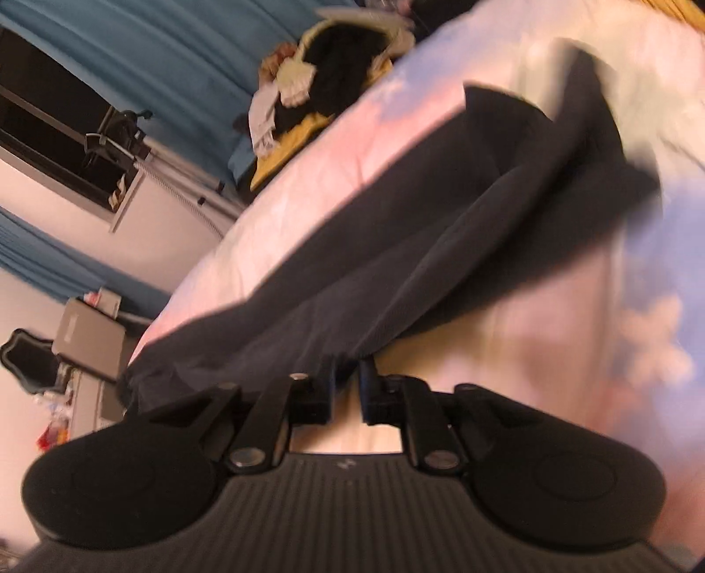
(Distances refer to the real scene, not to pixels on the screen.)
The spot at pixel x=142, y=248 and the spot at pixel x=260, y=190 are 1132 mm apart.
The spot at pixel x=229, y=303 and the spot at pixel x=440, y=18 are 909 mm apart.
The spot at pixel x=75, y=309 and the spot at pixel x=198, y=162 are 888 mm apart.
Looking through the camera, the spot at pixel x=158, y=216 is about 1619 mm away.
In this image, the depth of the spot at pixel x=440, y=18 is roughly 660 mm.
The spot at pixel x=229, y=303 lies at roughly 551 mm from the camera.
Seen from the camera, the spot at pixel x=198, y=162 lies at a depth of 1224 mm.
